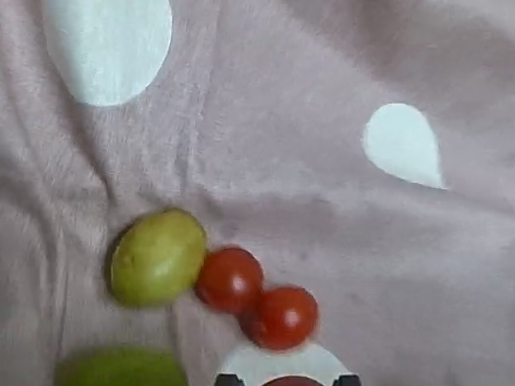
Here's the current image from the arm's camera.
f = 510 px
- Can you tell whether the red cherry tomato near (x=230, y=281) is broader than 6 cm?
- No
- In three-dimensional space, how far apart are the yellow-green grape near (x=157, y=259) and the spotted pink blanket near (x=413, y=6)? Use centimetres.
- Roughly 18.7 cm
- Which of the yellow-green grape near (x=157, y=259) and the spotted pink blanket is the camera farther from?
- The spotted pink blanket
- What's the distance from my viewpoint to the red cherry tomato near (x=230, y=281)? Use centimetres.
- Roughly 20.5 cm
